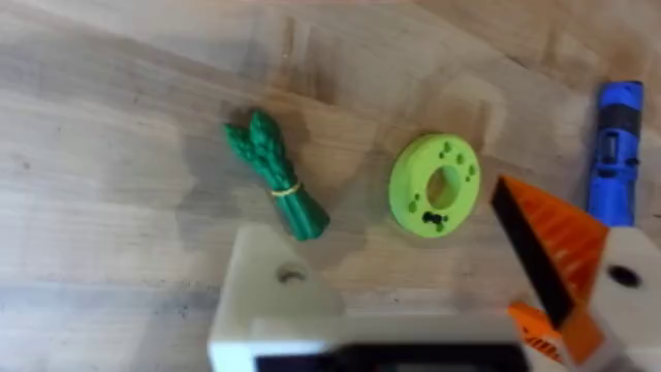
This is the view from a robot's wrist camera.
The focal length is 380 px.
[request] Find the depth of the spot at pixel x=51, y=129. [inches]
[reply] 8.0 inches or so.
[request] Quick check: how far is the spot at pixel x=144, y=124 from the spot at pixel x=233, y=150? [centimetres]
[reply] approx 5.3 centimetres
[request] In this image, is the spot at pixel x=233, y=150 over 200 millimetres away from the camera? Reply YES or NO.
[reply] YES
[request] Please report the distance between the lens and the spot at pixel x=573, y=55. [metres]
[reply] That's 0.394 metres.
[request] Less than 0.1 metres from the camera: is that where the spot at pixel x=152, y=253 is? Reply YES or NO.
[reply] NO
